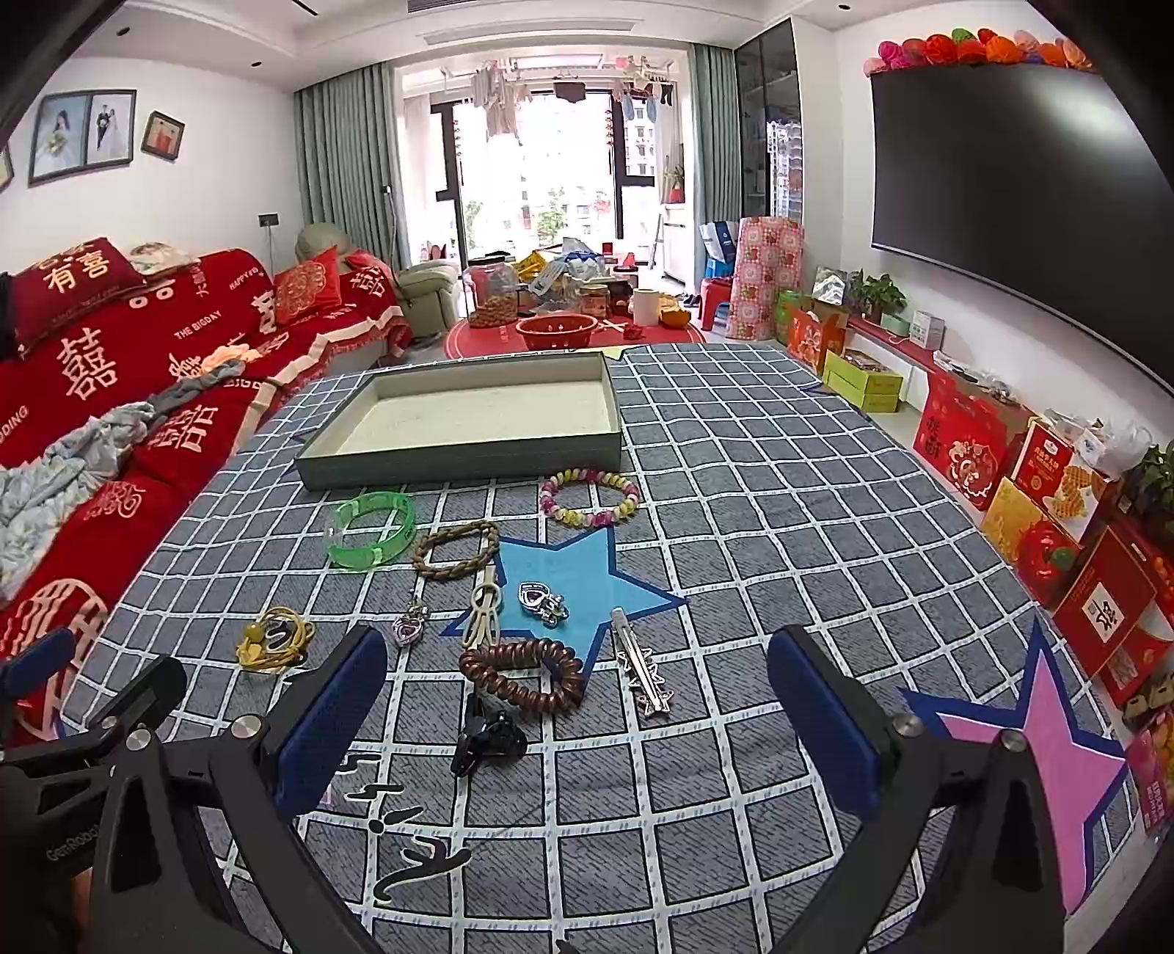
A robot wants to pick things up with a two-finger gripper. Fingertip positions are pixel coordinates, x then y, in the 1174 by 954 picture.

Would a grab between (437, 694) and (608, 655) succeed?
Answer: Yes

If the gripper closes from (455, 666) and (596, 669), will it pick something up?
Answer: Yes

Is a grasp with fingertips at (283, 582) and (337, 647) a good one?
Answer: No

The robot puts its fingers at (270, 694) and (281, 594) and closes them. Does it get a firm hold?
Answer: Yes

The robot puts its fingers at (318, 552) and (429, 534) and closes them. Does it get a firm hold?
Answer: Yes

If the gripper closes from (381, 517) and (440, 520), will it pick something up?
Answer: Yes

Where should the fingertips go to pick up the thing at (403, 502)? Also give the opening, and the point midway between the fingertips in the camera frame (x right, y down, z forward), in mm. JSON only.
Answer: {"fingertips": [[318, 553], [424, 509]], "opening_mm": 90, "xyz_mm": [-152, 22, 314]}

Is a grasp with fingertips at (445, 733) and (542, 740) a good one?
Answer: Yes

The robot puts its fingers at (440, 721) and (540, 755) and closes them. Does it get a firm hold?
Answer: Yes

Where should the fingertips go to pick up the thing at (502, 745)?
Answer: [[443, 732], [547, 743]]

